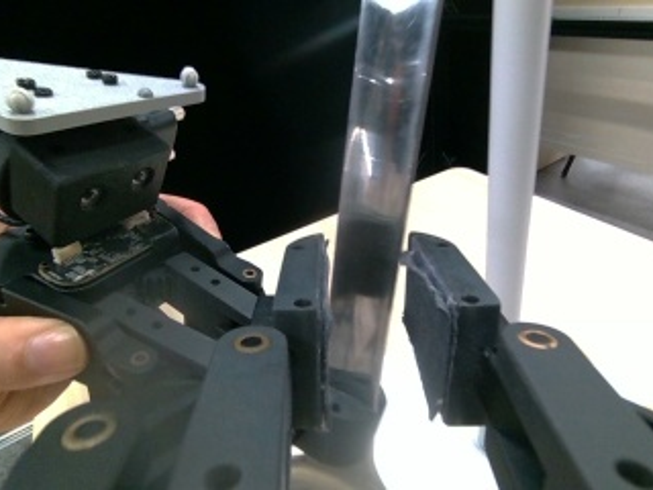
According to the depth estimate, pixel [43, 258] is 5.8 in from the camera.
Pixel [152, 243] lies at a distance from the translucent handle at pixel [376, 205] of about 3.9 in.
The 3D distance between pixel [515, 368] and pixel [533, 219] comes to 20.5 in.
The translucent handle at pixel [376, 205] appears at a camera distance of 3.7 in.
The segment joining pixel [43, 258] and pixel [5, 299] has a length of 0.7 in.
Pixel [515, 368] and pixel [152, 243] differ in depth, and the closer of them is pixel [515, 368].
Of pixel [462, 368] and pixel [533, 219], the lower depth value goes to pixel [462, 368].
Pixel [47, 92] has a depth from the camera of 4.9 in.
